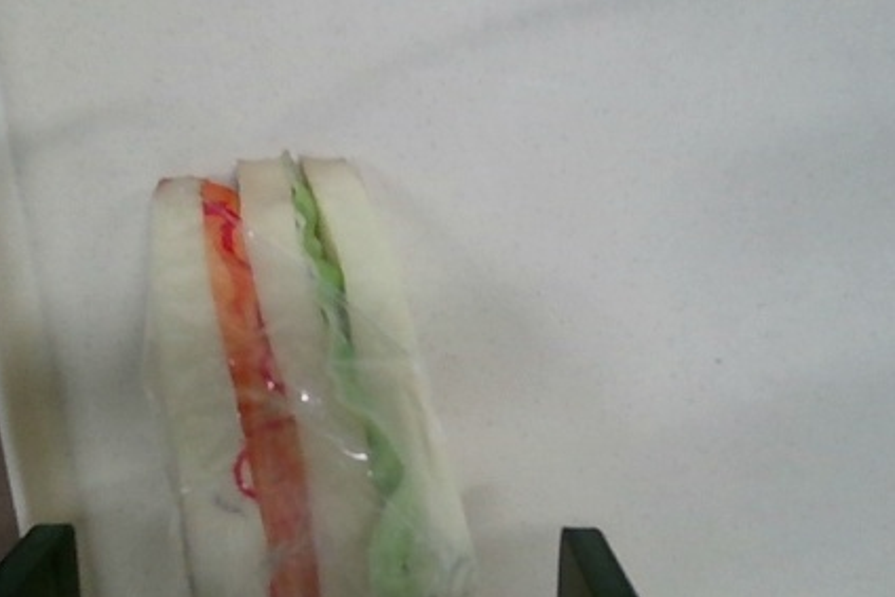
horizontal and vertical TCP correction for the sandwich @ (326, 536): Right 0.002 m and up 0.011 m
claw tip to the tray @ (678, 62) distance: 0.139 m
